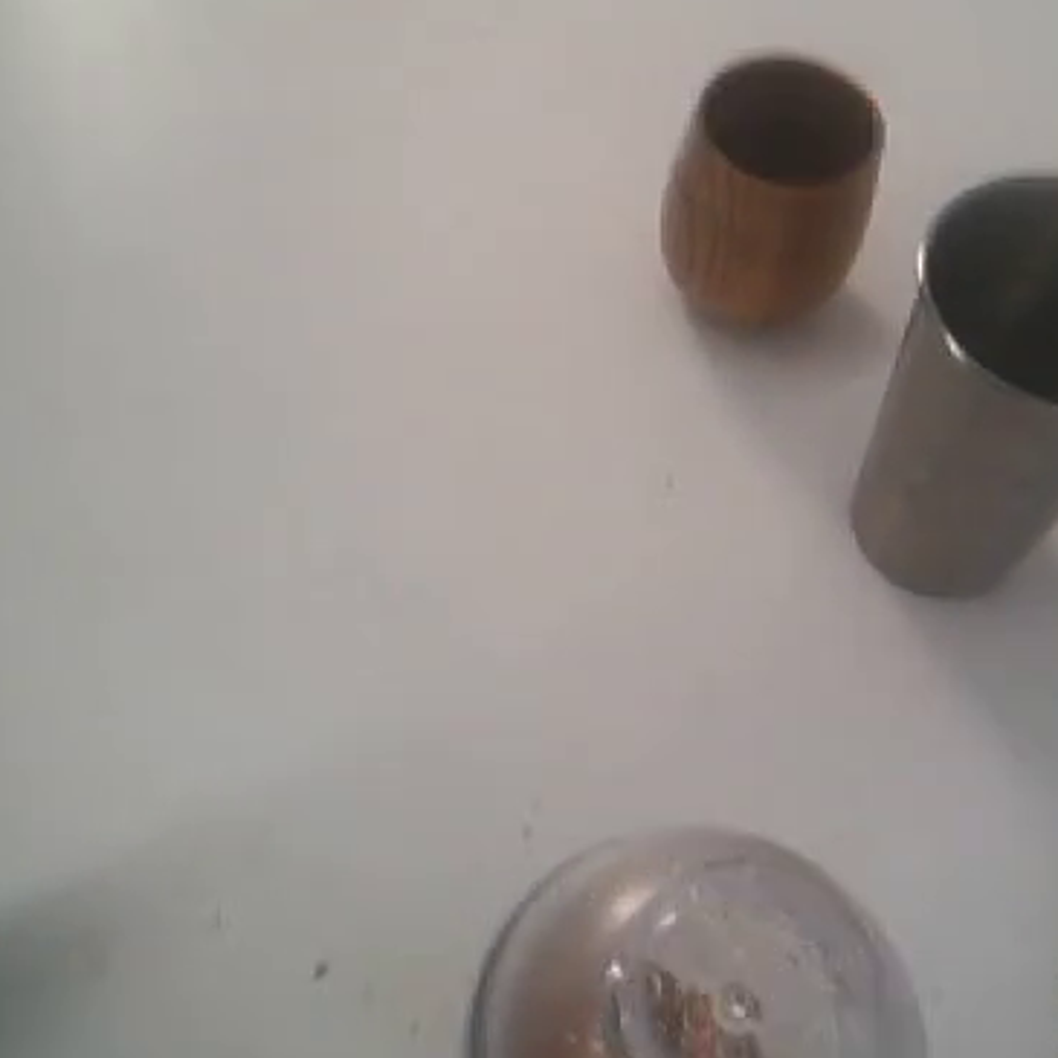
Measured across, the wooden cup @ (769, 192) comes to 7.1 cm.
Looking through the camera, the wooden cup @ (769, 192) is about 48.3 cm away.
